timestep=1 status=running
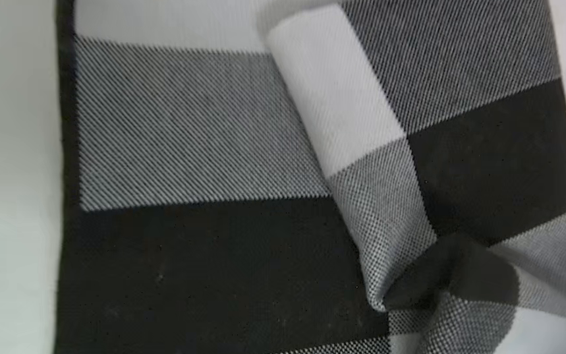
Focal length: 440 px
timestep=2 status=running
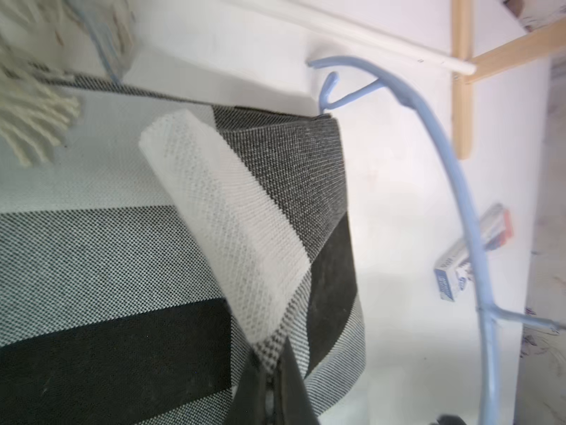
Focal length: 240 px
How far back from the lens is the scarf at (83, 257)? 15.1 centimetres
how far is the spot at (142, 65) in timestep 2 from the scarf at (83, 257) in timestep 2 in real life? 13.3 centimetres
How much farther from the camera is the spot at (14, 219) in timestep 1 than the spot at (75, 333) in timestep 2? 6.5 centimetres
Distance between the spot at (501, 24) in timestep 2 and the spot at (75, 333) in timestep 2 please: 66.0 centimetres
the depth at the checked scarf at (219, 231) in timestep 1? 22.5 centimetres
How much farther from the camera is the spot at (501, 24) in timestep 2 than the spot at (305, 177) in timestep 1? 16.4 centimetres
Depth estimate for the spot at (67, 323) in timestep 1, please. 20.5 centimetres
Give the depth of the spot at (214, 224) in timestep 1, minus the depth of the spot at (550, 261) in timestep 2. -30.2 centimetres
